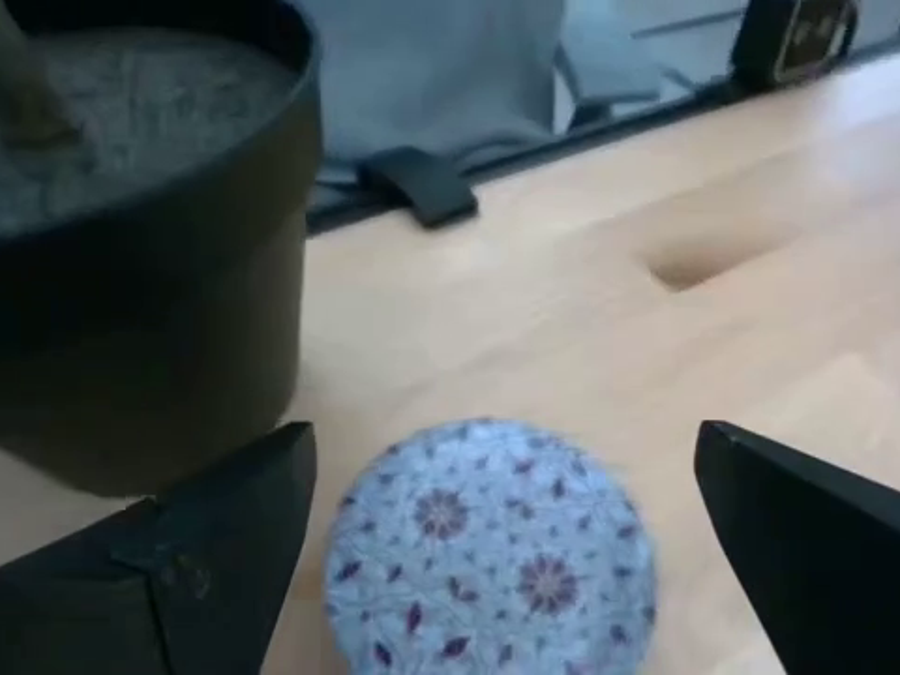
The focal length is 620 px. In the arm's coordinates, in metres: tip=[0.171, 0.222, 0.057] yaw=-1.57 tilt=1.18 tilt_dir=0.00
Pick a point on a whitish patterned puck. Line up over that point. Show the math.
Whitish patterned puck: at (486, 544)
Spot straight below the gripper: (496, 518)
Gap right in the picture ≈ -0.003 m
Gap up in the picture ≈ -0.006 m
Picture right, in the arm's axes = (cos(yaw), sin(yaw)) = (cos(-1.57), sin(-1.57)) = (0.001, -1.000)
Picture up, in the arm's axes = (-sin(yaw), cos(yaw)) = (1.000, 0.001)
Move = gap right * picture right + gap up * picture up = -0.003 * (0.001, -1.000) + (-0.006) * (1.000, 0.001) = (-0.006, 0.003) m
Target = tip + move = (0.171, 0.222) + (-0.006, 0.003) = (0.165, 0.225) m
Distance to move = sqrt((-0.006)^2 + 0.003^2) = 0.007 m
Already lined up (within 0.02 m)? 0.007 < 0.02, so yes
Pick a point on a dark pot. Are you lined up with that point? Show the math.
Dark pot: at (68, 244)
Spot straight below the gripper: (496, 518)
Gap right in the picture ≈ -0.072 m
Gap up in the picture ≈ 0.015 m
Picture right, in the arm's axes = (cos(yaw), sin(yaw)) = (cos(-1.57), sin(-1.57)) = (0.001, -1.000)
Picture up, in the arm's axes = (-sin(yaw), cos(yaw)) = (1.000, 0.001)
Move = gap right * picture right + gap up * picture up = -0.072 * (0.001, -1.000) + 0.015 * (1.000, 0.001) = (0.015, 0.072) m
Target = tip + move = (0.171, 0.222) + (0.015, 0.072) = (0.186, 0.294) m
Distance to move = sqrt(0.015^2 + 0.072^2) = 0.074 m
Lined up (within 0.02 m)? 0.074 >= 0.02, so no
